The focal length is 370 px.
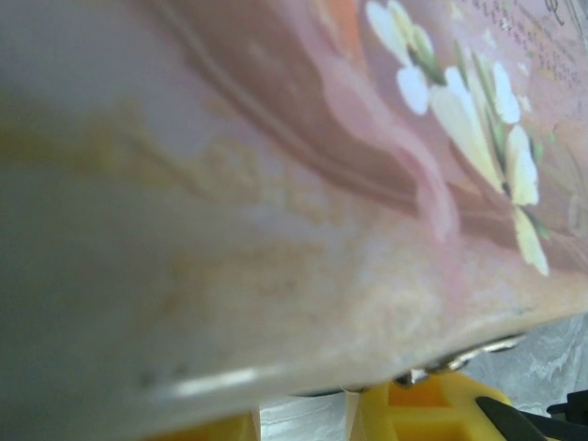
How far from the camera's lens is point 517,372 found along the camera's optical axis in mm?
311

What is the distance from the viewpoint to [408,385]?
0.069m

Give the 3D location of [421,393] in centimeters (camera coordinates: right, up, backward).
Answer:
(2.3, -3.1, -6.5)

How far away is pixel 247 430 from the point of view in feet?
0.181

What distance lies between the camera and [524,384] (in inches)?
12.60

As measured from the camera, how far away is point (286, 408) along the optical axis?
0.160 meters

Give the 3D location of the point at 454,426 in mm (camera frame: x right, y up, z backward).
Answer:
(24, -31, -54)

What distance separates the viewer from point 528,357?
32.8cm

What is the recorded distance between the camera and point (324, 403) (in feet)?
0.566

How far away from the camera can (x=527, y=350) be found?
0.327 metres

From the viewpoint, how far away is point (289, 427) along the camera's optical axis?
160 millimetres
